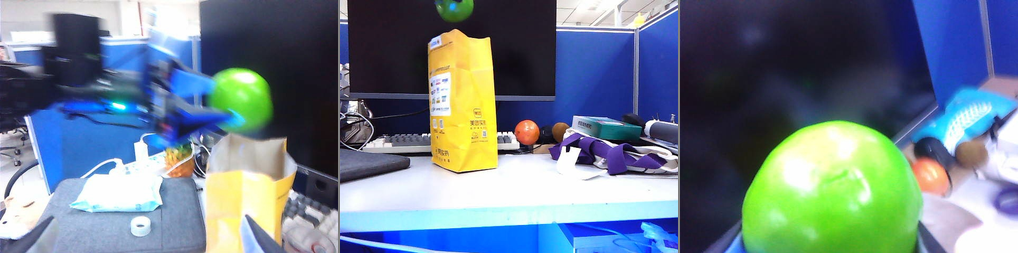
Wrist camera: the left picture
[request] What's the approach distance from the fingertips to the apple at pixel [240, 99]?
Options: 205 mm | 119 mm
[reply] 205 mm
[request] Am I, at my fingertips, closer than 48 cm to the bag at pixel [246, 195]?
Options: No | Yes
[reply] Yes
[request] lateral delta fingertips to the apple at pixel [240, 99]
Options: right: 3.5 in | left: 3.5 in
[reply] right: 3.5 in
